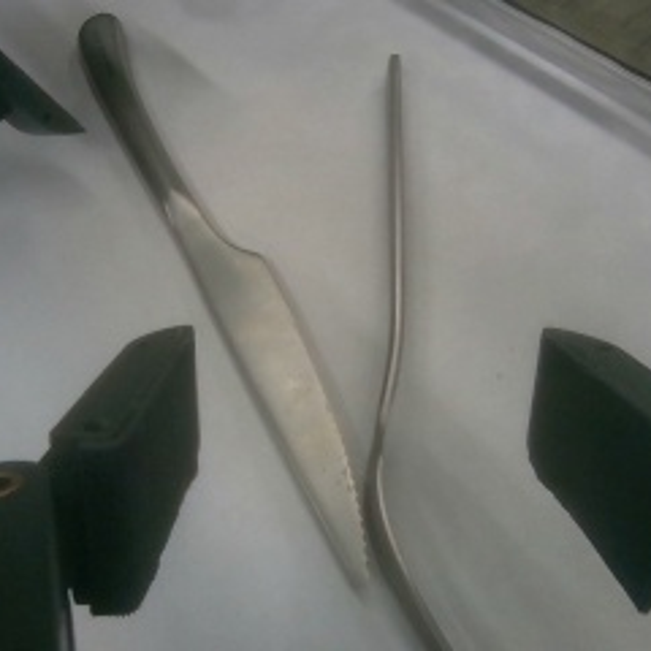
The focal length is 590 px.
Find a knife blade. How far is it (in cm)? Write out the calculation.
Location: (234, 272)
Edges: (212, 308), (275, 275)
Size in pixels = sqrt((275 - 212)^2 + (308 - 275)^2) = 71 px
Actual size ≈ 2.1 cm
Depth = focal length * actual size / size in pixels = 590 * 2.1 / 71 = 17.5 cm
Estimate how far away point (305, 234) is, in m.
0.19
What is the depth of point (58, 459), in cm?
6.6
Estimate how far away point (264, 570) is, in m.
0.15
